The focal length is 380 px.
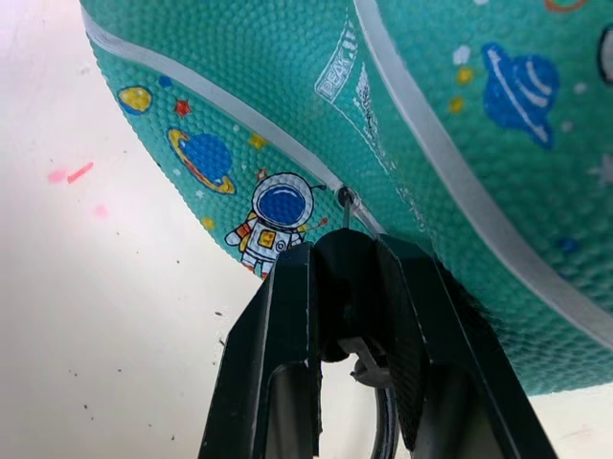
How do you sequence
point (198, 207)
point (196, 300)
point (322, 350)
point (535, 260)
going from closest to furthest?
point (535, 260) → point (322, 350) → point (198, 207) → point (196, 300)

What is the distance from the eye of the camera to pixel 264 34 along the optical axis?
0.313 ft

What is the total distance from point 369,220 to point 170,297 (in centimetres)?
11.7

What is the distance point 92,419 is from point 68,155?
0.135 meters

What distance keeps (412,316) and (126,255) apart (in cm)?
16.5

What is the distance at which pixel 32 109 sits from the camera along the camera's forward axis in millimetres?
208

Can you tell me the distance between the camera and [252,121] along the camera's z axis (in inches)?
4.32

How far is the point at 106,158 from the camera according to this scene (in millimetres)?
201

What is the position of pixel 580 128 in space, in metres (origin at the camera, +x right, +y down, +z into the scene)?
(0.039, -0.014, 0.052)

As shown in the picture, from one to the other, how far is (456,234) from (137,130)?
0.299ft

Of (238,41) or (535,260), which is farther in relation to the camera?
(238,41)

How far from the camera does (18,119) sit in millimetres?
207

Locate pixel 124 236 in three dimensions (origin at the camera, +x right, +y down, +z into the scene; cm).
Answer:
(-9.2, 0.5, 19.1)

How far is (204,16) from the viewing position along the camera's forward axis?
0.092 m

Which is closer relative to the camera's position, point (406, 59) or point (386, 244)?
point (406, 59)

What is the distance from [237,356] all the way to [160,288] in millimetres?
136

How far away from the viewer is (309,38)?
97 millimetres

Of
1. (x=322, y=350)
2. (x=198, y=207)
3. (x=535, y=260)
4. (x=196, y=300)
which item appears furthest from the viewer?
(x=196, y=300)

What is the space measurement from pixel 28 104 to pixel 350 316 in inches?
8.92

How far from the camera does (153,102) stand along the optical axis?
10.3 cm

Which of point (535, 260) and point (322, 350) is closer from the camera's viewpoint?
point (535, 260)

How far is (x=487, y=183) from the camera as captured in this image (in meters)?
0.057

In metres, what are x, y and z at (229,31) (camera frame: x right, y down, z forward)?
(-0.019, -0.050, 0.095)
